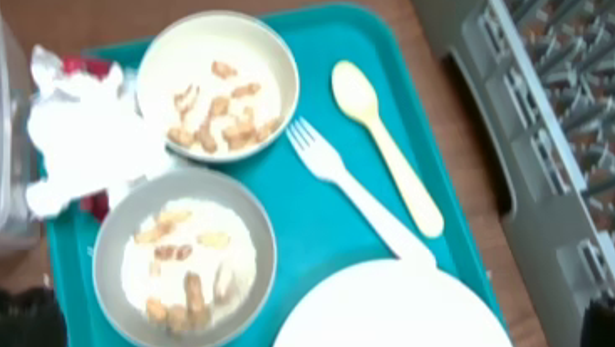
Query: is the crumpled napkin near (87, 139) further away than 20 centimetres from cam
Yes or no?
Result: yes
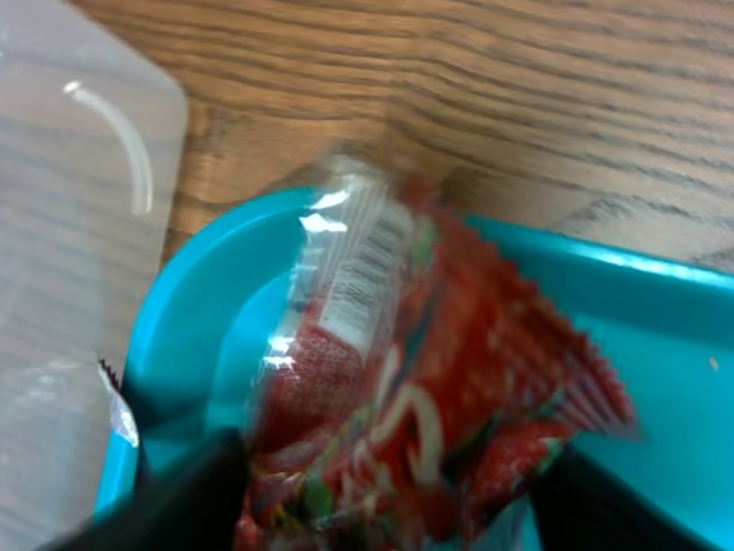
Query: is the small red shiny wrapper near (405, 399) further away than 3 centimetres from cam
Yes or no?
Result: yes
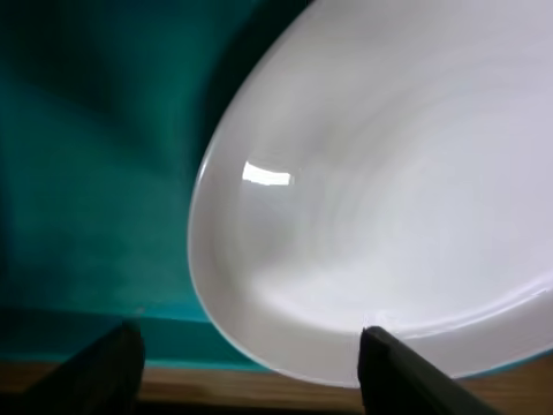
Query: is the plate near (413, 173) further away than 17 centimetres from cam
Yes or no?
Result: no
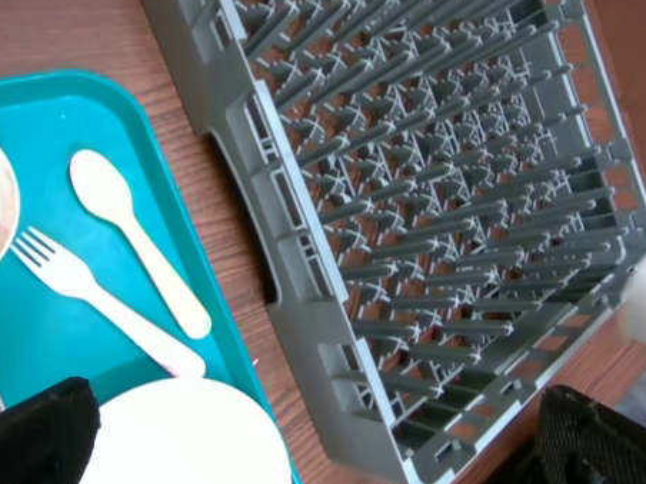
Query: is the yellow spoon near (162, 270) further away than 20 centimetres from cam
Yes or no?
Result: yes
